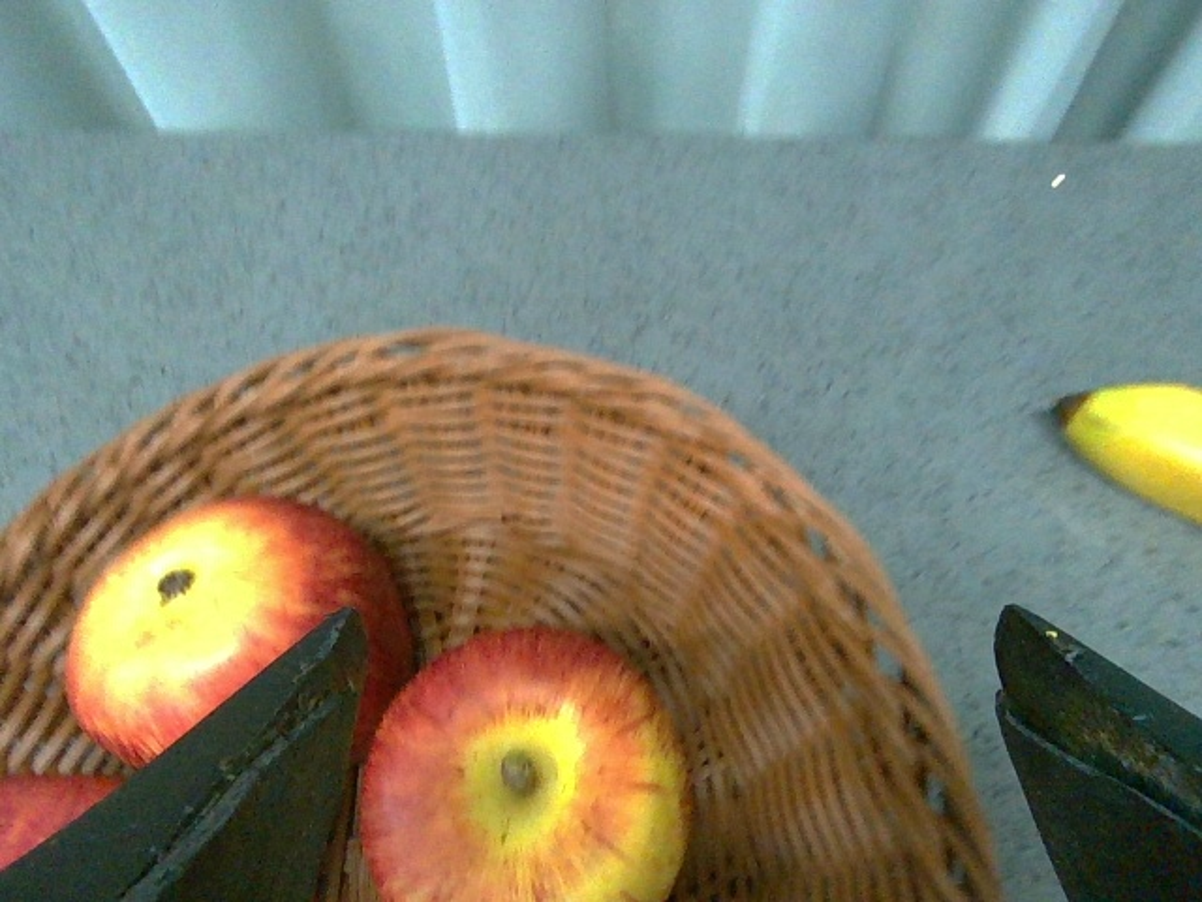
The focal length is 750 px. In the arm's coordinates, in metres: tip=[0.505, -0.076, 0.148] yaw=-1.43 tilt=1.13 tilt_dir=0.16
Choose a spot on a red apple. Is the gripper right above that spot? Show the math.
Red apple: pixel (40, 807)
Spot straight below the gripper: (647, 735)
Gap right in the image ≈ -0.113 m
Gap up in the image ≈ -0.015 m
Image right, in the arm's axes = (cos(yaw), sin(yaw)) = (cos(-1.43), sin(-1.43)) = (0.140, -0.990)
Image up, in the arm's axes = (-sin(yaw), cos(yaw)) = (0.990, 0.140)
Move = gap right * image right + gap up * image up = -0.113 * (0.140, -0.990) + (-0.015) * (0.990, 0.140) = (-0.031, 0.110) m
New position = tip + move = (0.505, -0.076) + (-0.031, 0.110) = (0.474, 0.034) m
Distance to move = sqrt((-0.031)^2 + 0.110^2) = 0.114 m
Lined up (within 0.02 m)? 0.114 >= 0.02, so no
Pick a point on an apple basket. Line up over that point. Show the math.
Apple basket: pixel (536, 483)
Spot straight below the gripper: (647, 735)
Gap right in the image ≈ -0.030 m
Gap up in the image ≈ 0.081 m
Image right, in the arm's axes = (cos(yaw), sin(yaw)) = (cos(-1.43), sin(-1.43)) = (0.140, -0.990)
Image up, in the arm's axes = (-sin(yaw), cos(yaw)) = (0.990, 0.140)
Move = gap right * image right + gap up * image up = -0.030 * (0.140, -0.990) + 0.081 * (0.990, 0.140) = (0.076, 0.041) m
New position = tip + move = (0.505, -0.076) + (0.076, 0.041) = (0.581, -0.035) m
Distance to move = sqrt(0.076^2 + 0.041^2) = 0.086 m
Lined up to begin with (within 0.02 m)? 0.086 >= 0.02, so no
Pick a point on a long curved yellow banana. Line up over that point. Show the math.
Long curved yellow banana: pixel (1137, 431)
Spot straight below the gripper: (647, 735)
Gap right in the image ≈ 0.162 m
Gap up in the image ≈ 0.106 m
Image right, in the arm's axes = (cos(yaw), sin(yaw)) = (cos(-1.43), sin(-1.43)) = (0.140, -0.990)
Image up, in the arm's axes = (-sin(yaw), cos(yaw)) = (0.990, 0.140)
Move = gap right * image right + gap up * image up = 0.162 * (0.140, -0.990) + 0.106 * (0.990, 0.140) = (0.128, -0.146) m
New position = tip + move = (0.505, -0.076) + (0.128, -0.146) = (0.633, -0.222) m
Distance to move = sqrt(0.128^2 + (-0.146)^2) = 0.194 m
Lined up to begin with (within 0.02 m)? 0.194 >= 0.02, so no
